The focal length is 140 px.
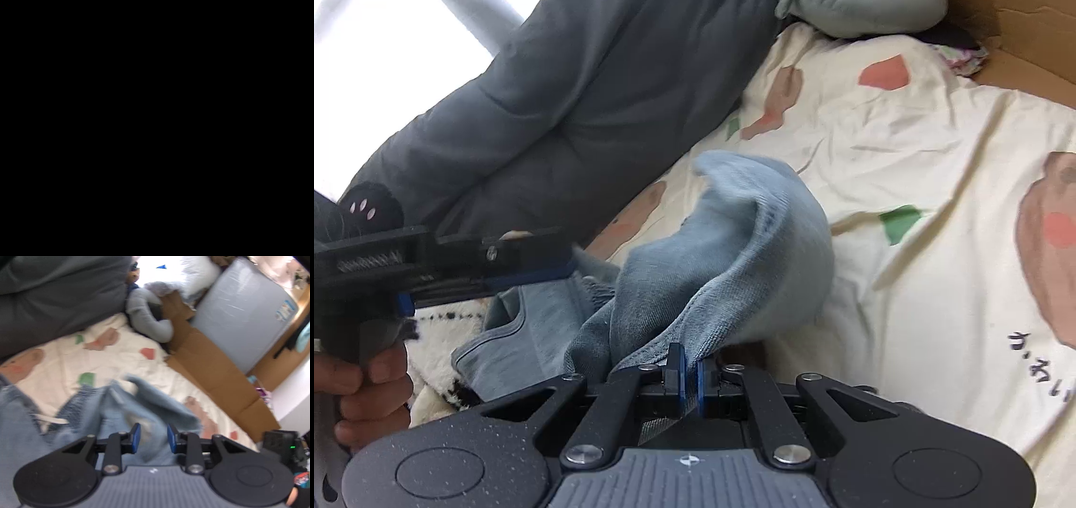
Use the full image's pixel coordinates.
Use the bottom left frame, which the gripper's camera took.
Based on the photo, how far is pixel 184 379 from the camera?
670 mm

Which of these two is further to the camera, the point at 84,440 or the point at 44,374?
the point at 44,374

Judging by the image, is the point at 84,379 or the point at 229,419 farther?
the point at 229,419

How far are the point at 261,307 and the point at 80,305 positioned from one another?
2.726ft

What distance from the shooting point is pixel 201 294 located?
24.58 inches

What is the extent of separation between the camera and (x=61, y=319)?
1.178 feet

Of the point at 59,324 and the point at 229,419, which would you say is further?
the point at 229,419

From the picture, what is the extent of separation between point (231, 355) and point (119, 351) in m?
0.578

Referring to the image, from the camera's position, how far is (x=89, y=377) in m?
0.378

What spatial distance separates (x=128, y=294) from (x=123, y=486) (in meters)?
0.712

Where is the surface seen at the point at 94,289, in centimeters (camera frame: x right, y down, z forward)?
(-21.2, -35.7, 38.5)

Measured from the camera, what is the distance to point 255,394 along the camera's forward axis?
608mm

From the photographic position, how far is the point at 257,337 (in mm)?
558

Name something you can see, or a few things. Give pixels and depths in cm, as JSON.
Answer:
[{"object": "grey neck pillow", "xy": [149, 320], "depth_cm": 54.9}, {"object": "wrapped grey box", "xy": [241, 314], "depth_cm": 55.8}, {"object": "cream printed bedsheet", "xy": [126, 353], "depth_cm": 51.7}, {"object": "dark grey duvet", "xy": [58, 294], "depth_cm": 29.0}]

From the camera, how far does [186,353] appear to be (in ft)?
2.590

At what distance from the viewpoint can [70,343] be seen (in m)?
0.426

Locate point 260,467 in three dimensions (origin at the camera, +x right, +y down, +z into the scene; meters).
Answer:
(0.053, 0.039, 0.047)

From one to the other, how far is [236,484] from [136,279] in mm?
791
